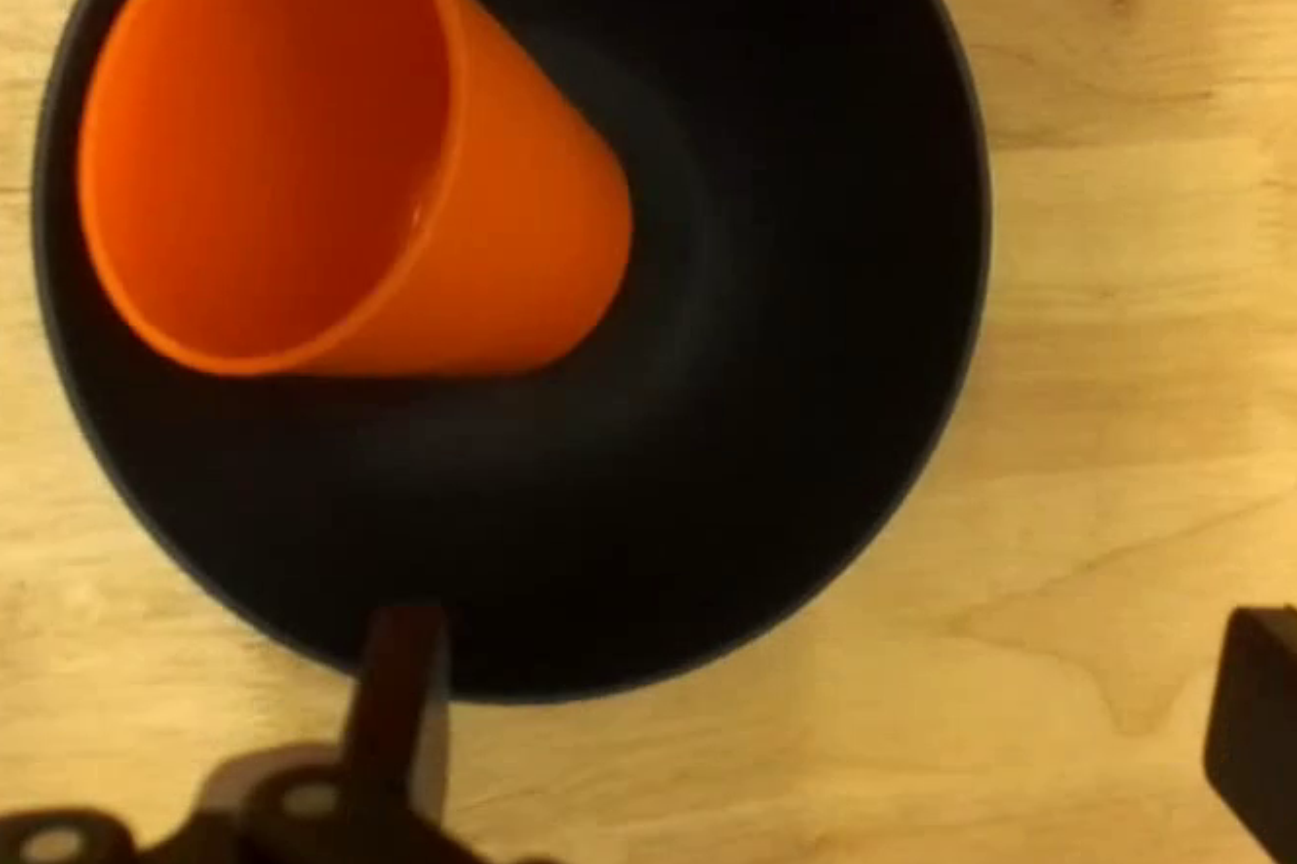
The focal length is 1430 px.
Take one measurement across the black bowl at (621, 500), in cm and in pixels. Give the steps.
Real size ≈ 17.1 cm
Opposite edges: (38, 247), (985, 247)
Apparent size = 985 − 38 = 947 px
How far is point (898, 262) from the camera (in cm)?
28.7
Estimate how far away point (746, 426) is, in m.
0.32
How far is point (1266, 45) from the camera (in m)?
0.33
